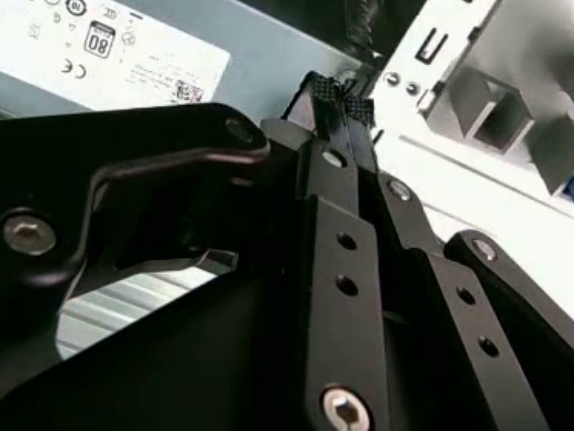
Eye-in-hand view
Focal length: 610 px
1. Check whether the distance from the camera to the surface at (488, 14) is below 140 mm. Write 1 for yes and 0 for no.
0
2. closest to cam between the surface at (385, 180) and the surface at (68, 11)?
surface at (385, 180)
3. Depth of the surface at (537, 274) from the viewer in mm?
461
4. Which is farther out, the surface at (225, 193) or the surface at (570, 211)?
surface at (570, 211)
